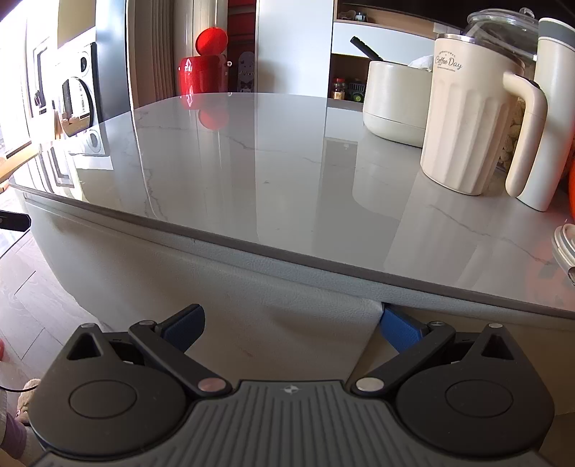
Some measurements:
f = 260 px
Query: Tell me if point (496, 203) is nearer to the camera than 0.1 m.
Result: nope
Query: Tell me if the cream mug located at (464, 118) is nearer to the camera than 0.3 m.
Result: yep
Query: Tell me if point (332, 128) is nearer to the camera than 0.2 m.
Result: nope
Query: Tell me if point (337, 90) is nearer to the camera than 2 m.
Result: yep
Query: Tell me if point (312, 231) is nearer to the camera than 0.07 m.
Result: nope
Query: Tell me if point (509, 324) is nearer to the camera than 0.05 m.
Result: nope
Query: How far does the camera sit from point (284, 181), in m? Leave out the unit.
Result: 0.190
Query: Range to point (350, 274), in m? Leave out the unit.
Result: 0.125
